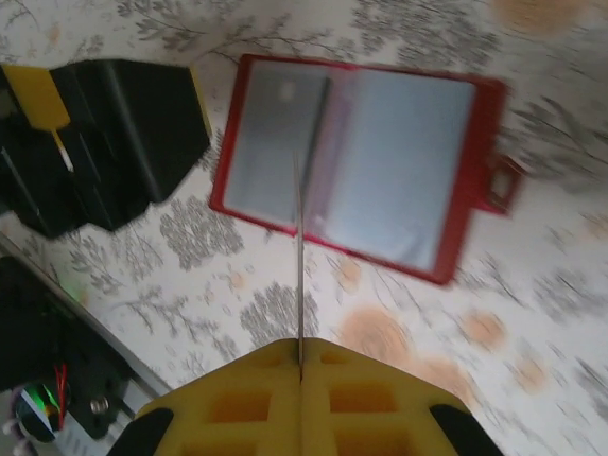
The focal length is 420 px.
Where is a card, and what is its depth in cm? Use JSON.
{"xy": [398, 170], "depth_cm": 21.5}
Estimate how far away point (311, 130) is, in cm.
23.6
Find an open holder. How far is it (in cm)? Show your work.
Position in the image: (361, 175)
Opposite edges: (338, 249), (377, 65)
Size in pixels = √((377 - 338)² + (249 - 65)²) = 188 px
Physical size ≈ 10.3 cm
Distance = focal length × physical size / size in pixels = 420 × 10.3 / 188 = 23.0 cm
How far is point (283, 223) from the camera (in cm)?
25.3
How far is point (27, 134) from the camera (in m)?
0.149
